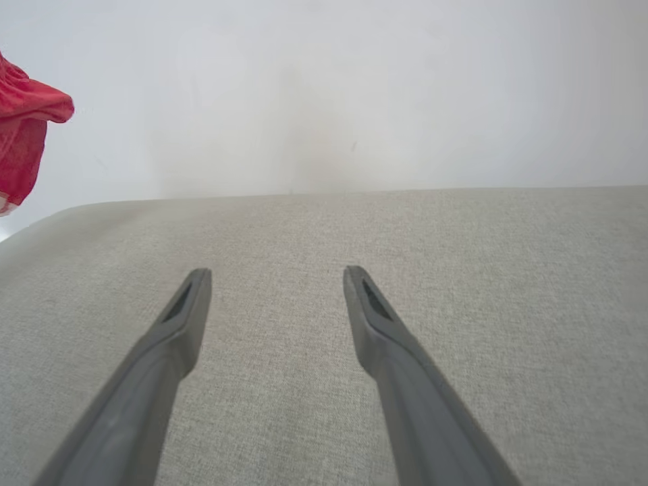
Query: what depth is pixel x=341, y=50 at
Result: 51.0 cm.
Query: Check which of pixel x=178, y=355 and pixel x=248, y=349 is farther from the camera.
Result: Pixel x=248, y=349.
Query: What's the camera depth reading for pixel x=563, y=127?
Result: 50.3 cm.
Query: Of pixel x=196, y=150 and pixel x=507, y=214, which one is farther from the camera?
Result: Pixel x=196, y=150.
Query: camera to pixel x=25, y=268 distance pls
Result: 36.2 cm.
